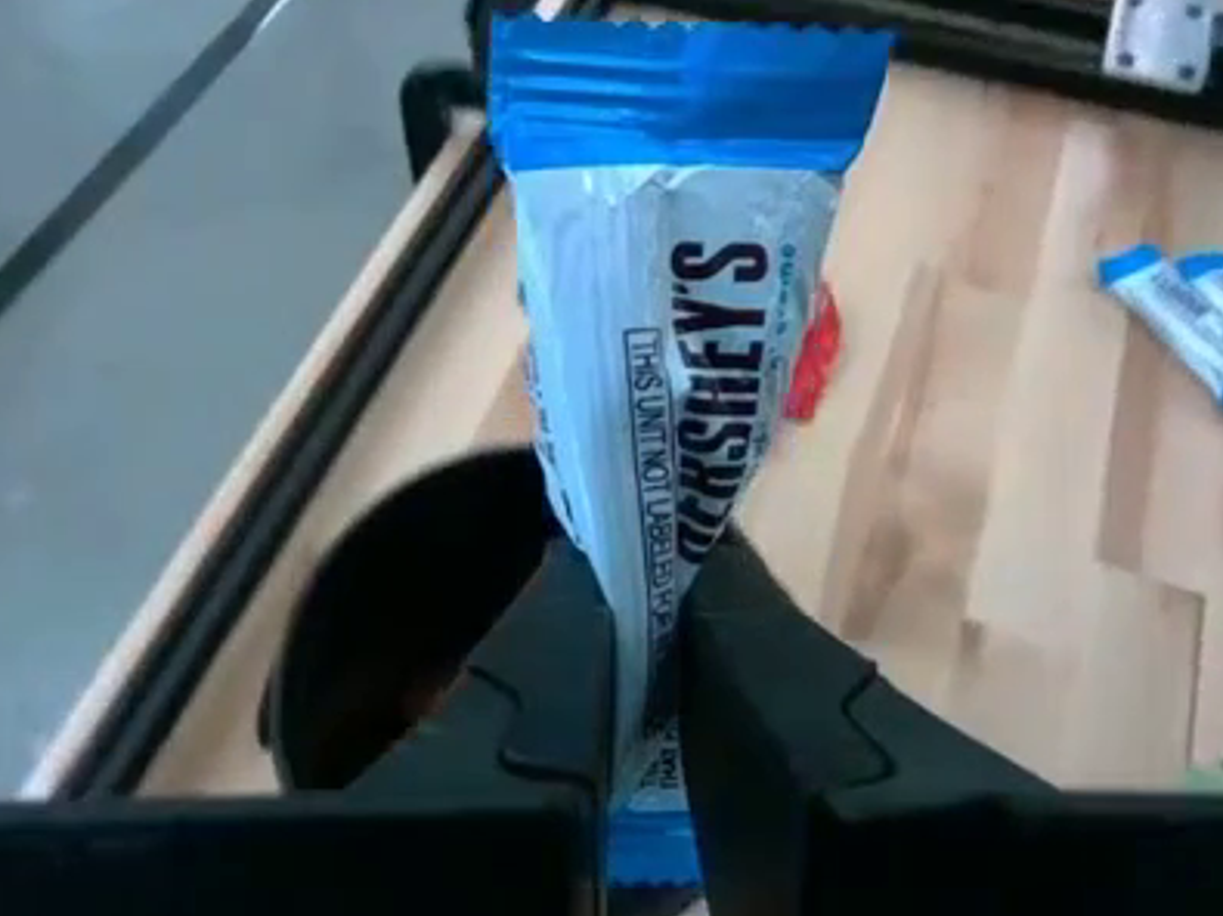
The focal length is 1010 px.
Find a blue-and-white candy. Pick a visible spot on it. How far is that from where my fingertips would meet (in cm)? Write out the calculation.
Where the fingertips would meet: pixel (643, 590), depth ≈ 11.0 cm
Blue-and-white candy: pixel (673, 341), depth ≈ 9.0 cm
Forward = object depth - fingertip depth = 9.0 - 11.0 = -2.0 cm
Right of the fingertips ≈ 0.1 cm
Down from the fingertips ≈ -2.6 cm
Straight-line distance = √(forward² + right² + down²) = √((-2.0)² + 0.1² + (-2.6)²) = 3.3 cm
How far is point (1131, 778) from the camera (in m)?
0.362
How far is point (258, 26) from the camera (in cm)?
197.2
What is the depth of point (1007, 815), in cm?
3.9
